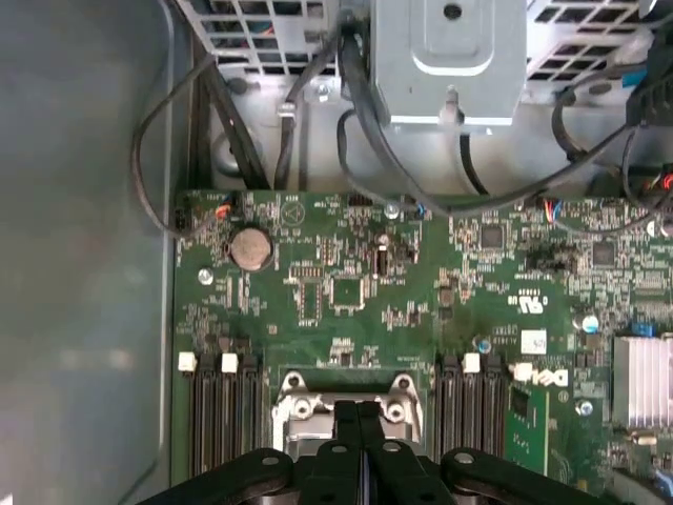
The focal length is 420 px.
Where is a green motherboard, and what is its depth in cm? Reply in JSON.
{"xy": [501, 310], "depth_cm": 21.3}
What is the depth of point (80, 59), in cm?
13.8
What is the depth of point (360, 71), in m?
0.145
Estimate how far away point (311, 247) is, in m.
0.214
